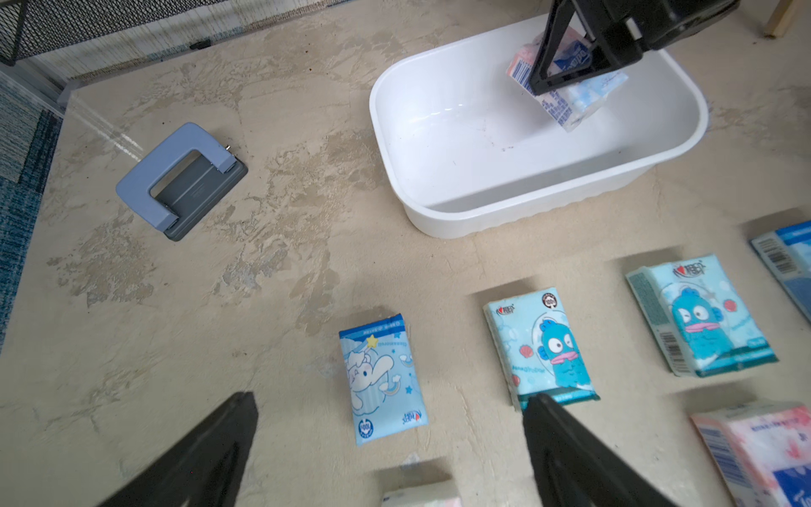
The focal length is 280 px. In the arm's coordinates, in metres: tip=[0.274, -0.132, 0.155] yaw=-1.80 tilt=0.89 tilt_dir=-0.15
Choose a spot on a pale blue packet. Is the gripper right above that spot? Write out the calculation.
Pale blue packet: pixel (382, 382)
Spot straight below the gripper: (408, 393)
Error right in the picture ≈ -0.018 m
Error up in the picture ≈ 0.006 m
Picture right, in the arm's axes = (cos(yaw), sin(yaw)) = (cos(-1.80), sin(-1.80)) = (-0.227, -0.974)
Picture up, in the arm's axes = (-sin(yaw), cos(yaw)) = (0.974, -0.227)
Move = error right × picture right + error up × picture up = -0.018 × (-0.227, -0.974) + 0.006 × (0.974, -0.227) = (0.010, 0.016) m
Target = tip + move = (0.274, -0.132) + (0.010, 0.016) = (0.284, -0.116) m
Distance to move = √(0.010² + 0.016²) = 0.019 m
Lined up (within 0.02 m)? 0.019 < 0.02, so yes
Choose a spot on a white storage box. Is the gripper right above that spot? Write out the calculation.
White storage box: pixel (482, 215)
Spot straight below the gripper: (408, 393)
Error right in the picture ≈ 0.056 m
Error up in the picture ≈ 0.108 m
Picture right, in the arm's axes = (cos(yaw), sin(yaw)) = (cos(-1.80), sin(-1.80)) = (-0.227, -0.974)
Picture up, in the arm's axes = (-sin(yaw), cos(yaw)) = (0.974, -0.227)
Move = error right × picture right + error up × picture up = 0.056 × (-0.227, -0.974) + 0.108 × (0.974, -0.227) = (0.092, -0.079) m
Target = tip + move = (0.274, -0.132) + (0.092, -0.079) = (0.366, -0.211) m
Distance to move = √(0.092² + (-0.079)²) = 0.121 m
Lined up (within 0.02 m)? 0.121 ≥ 0.02, so no
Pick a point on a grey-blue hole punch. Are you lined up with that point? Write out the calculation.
Grey-blue hole punch: pixel (183, 180)
Spot straight below the gripper: (408, 393)
Error right in the picture ≈ -0.237 m
Error up in the picture ≈ 0.191 m
Picture right, in the arm's axes = (cos(yaw), sin(yaw)) = (cos(-1.80), sin(-1.80)) = (-0.227, -0.974)
Picture up, in the arm's axes = (-sin(yaw), cos(yaw)) = (0.974, -0.227)
Move = error right × picture right + error up × picture up = -0.237 × (-0.227, -0.974) + 0.191 × (0.974, -0.227) = (0.240, 0.187) m
Target = tip + move = (0.274, -0.132) + (0.240, 0.187) = (0.514, 0.055) m
Distance to move = √(0.240² + 0.187²) = 0.304 m
Lined up (within 0.02 m)? 0.304 ≥ 0.02, so no
